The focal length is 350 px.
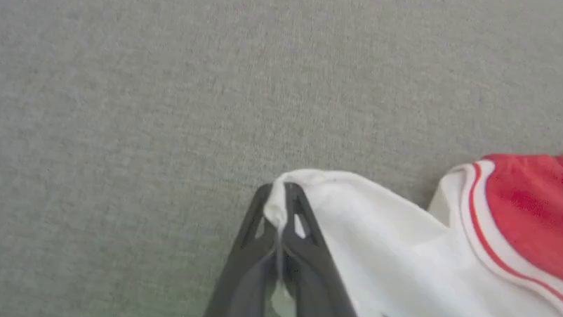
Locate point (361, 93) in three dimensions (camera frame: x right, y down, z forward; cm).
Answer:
(4.1, -3.3, 17.8)

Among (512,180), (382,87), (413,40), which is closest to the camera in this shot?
(512,180)

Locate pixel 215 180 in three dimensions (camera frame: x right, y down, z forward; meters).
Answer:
(-0.027, 0.009, 0.141)

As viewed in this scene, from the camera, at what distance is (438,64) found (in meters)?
0.201

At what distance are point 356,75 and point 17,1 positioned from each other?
182 mm

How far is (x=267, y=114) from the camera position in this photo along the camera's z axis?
16.1 cm

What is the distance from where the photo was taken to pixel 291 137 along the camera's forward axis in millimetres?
157

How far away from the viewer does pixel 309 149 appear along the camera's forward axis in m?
0.156

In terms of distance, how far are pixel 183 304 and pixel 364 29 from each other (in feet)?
0.573

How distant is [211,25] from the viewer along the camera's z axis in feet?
0.602

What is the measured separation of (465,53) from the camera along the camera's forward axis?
21.2 cm

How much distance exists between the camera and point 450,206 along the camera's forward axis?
0.142m

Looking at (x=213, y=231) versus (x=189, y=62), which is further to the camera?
(x=189, y=62)

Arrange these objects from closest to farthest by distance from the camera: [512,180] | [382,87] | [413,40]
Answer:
[512,180]
[382,87]
[413,40]

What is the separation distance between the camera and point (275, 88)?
169mm

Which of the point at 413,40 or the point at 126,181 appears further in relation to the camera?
the point at 413,40

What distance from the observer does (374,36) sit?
20.3cm

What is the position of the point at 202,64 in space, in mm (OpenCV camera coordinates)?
(-39, -46, 169)

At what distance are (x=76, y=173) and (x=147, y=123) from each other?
3.5 cm

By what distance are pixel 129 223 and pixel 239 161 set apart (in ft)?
0.165

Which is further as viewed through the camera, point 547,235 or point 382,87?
point 382,87

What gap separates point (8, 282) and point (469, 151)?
0.667ft

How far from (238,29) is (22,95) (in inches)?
4.26
